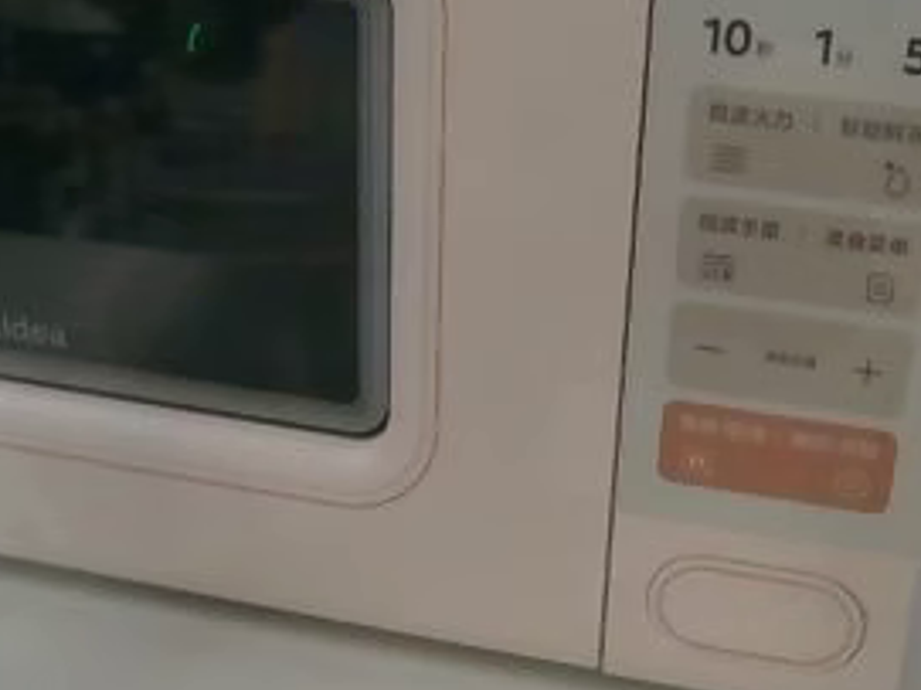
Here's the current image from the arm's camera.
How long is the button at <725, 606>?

5.6 centimeters

